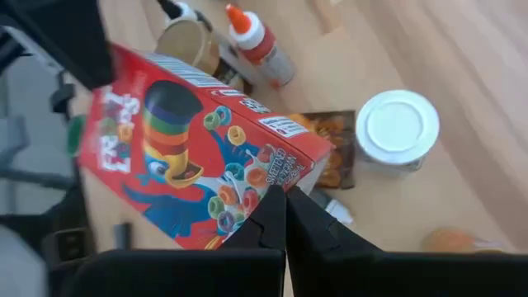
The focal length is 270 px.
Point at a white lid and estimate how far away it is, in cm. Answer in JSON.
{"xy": [397, 122], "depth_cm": 15.6}
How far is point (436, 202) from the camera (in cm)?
23.3
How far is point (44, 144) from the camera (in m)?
0.463
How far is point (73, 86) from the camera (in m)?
0.453
